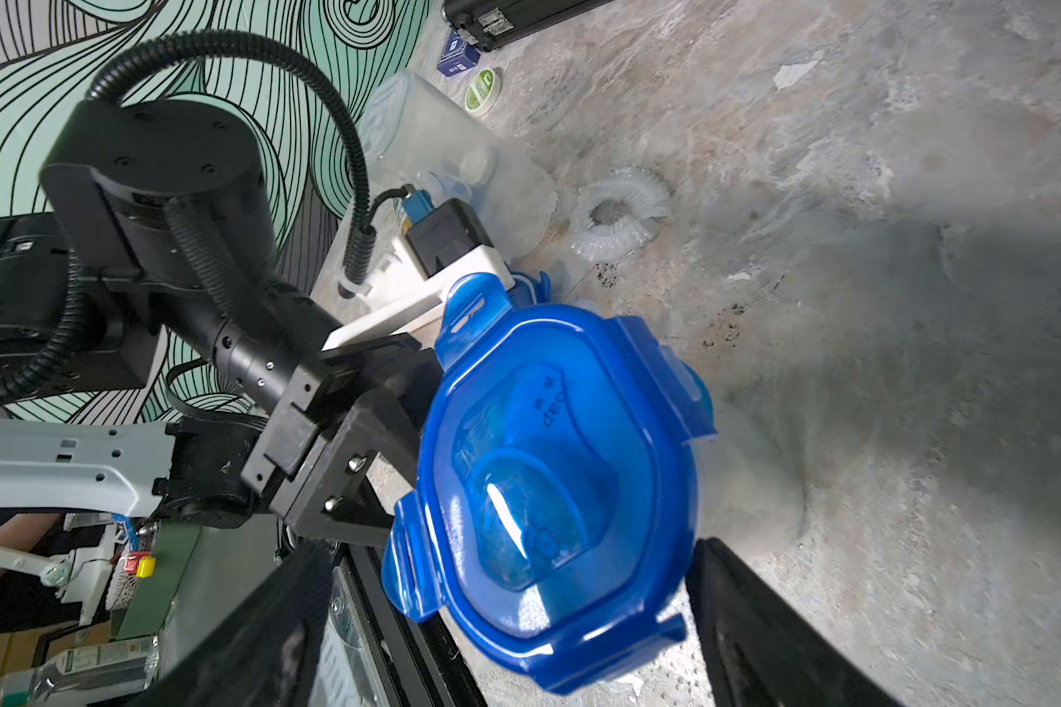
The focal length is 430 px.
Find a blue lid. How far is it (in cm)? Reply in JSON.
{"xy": [542, 536], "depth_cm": 9.2}
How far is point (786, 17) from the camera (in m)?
0.265
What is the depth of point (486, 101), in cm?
46.7
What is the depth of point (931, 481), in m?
0.171
